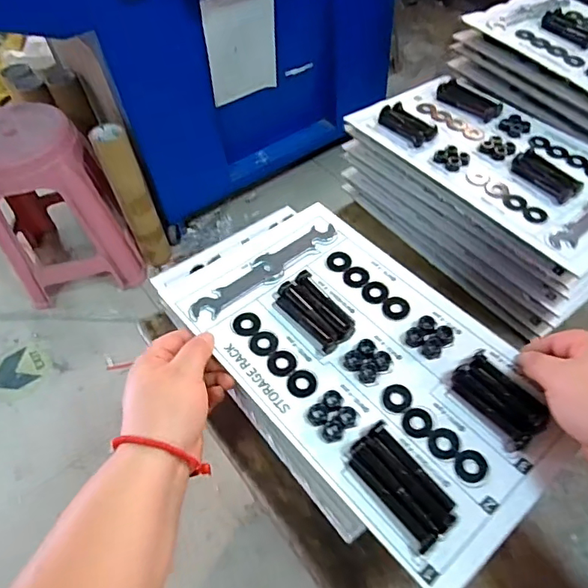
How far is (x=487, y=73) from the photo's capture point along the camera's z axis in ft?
2.228

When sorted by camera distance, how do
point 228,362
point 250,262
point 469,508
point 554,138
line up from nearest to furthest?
point 469,508 → point 228,362 → point 250,262 → point 554,138

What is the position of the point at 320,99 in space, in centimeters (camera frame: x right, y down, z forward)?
(9.8, -67.6, 175.1)

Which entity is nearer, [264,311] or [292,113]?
[264,311]

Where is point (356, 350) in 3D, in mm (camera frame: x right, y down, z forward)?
(53, 48, 408)

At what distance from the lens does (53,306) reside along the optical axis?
158.4cm

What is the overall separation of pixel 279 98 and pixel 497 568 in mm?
1537

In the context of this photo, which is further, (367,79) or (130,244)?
(367,79)

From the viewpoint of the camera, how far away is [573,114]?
59.9cm

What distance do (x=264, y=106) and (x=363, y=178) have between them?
1.092 meters

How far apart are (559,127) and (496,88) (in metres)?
0.109

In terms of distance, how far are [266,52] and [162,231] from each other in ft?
2.044

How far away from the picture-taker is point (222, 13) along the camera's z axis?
133.5 cm

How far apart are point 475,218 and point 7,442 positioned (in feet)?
4.291

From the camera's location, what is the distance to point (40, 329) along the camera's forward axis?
5.006 ft

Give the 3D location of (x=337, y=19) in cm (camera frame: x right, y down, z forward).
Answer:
(14.5, -89.0, 164.4)

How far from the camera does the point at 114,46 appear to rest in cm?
123.2

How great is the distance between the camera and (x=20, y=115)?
4.530 ft

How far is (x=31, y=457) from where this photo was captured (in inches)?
51.17

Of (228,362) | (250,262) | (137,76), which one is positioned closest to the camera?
(228,362)

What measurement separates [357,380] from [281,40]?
137.9 centimetres

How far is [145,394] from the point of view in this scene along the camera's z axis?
0.356m

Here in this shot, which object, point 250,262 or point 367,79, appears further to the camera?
point 367,79
